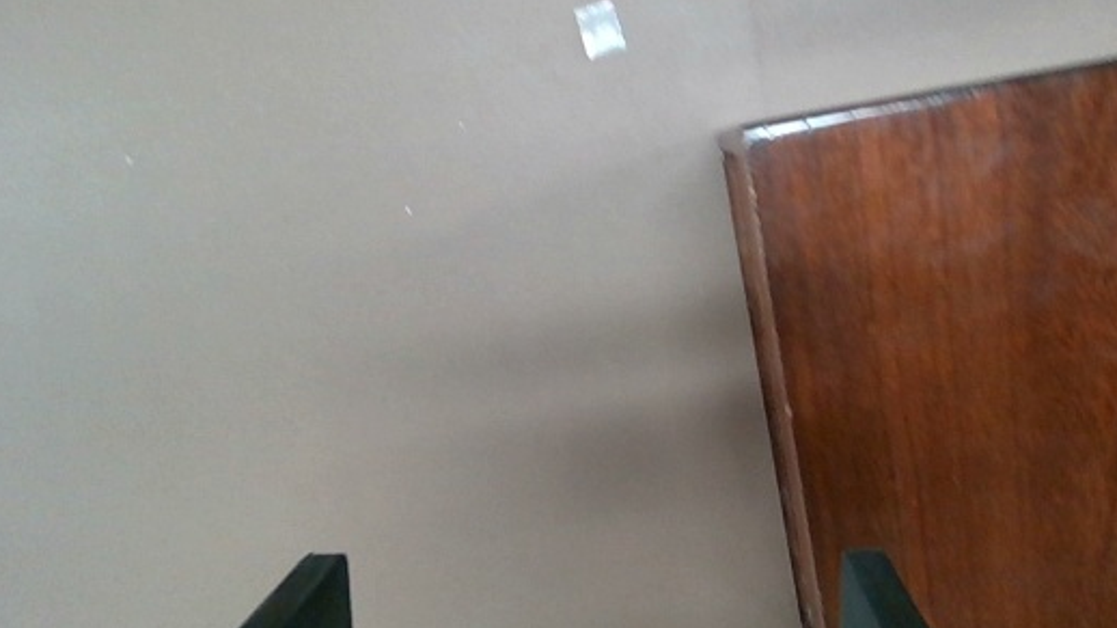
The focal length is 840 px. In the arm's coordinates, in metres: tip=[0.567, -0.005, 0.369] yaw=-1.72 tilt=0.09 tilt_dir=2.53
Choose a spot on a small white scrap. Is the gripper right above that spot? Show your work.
Small white scrap: at (602, 29)
Spot straight below the gripper: (657, 265)
Offset right in the image ~ -0.030 m
Offset up in the image ~ 0.147 m
Image right, in the arm's axes = (cos(yaw), sin(yaw)) = (cos(-1.72), sin(-1.72)) = (-0.149, -0.989)
Image up, in the arm's axes = (-sin(yaw), cos(yaw)) = (0.989, -0.149)
Move = offset right * image right + offset up * image up = -0.030 * (-0.149, -0.989) + 0.147 * (0.989, -0.149) = (0.150, 0.008) m
Target = tip + move = (0.567, -0.005) + (0.150, 0.008) = (0.717, 0.003) m
Distance to move = sqrt(0.150**2 + 0.008**2) = 0.150 m
Lined up (within 0.02 m)? 0.150 >= 0.02, so no
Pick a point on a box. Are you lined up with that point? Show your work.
Box: at (1055, 385)
Spot straight below the gripper: (657, 265)
Offset right in the image ~ 0.163 m
Offset up in the image ~ -0.015 m
Image right, in the arm's axes = (cos(yaw), sin(yaw)) = (cos(-1.72), sin(-1.72)) = (-0.149, -0.989)
Image up, in the arm's axes = (-sin(yaw), cos(yaw)) = (0.989, -0.149)
Move = offset right * image right + offset up * image up = 0.163 * (-0.149, -0.989) + (-0.015) * (0.989, -0.149) = (-0.039, -0.159) m
Target = tip + move = (0.567, -0.005) + (-0.039, -0.159) = (0.528, -0.164) m
Distance to move = sqrt((-0.039)**2 + (-0.159)**2) = 0.164 m
Lined up (within 0.02 m)? 0.164 >= 0.02, so no
